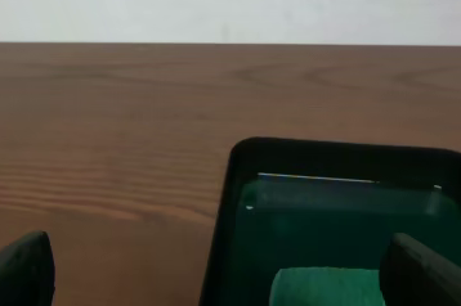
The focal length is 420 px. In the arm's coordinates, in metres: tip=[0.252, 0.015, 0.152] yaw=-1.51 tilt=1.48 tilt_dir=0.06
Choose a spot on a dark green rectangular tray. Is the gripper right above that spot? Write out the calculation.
Dark green rectangular tray: at (357, 198)
Where the gripper would land: below the picture
Offset right in the picture ~ 0.106 m
Offset up in the picture ~ 0.182 m
Picture right, in the arm's axes = (cos(yaw), sin(yaw)) = (cos(-1.51), sin(-1.51)) = (0.061, -0.998)
Picture up, in the arm's axes = (-sin(yaw), cos(yaw)) = (0.998, 0.061)
Move = offset right * picture right + offset up * picture up = 0.106 * (0.061, -0.998) + 0.182 * (0.998, 0.061) = (0.188, -0.095) m
Goal = tip + move = (0.252, 0.015) + (0.188, -0.095) = (0.440, -0.080) m
Distance to move = sqrt(0.188**2 + (-0.095)**2) = 0.211 m
Lined up (within 0.02 m)? 0.211 >= 0.02, so no
